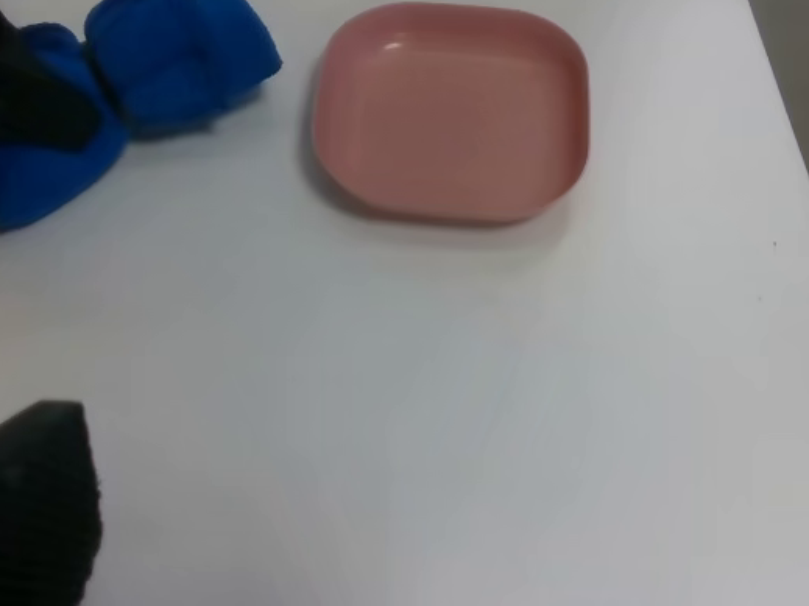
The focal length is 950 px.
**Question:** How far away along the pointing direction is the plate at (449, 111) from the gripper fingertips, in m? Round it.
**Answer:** 0.40 meters

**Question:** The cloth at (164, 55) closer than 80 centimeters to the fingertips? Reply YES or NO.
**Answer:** YES

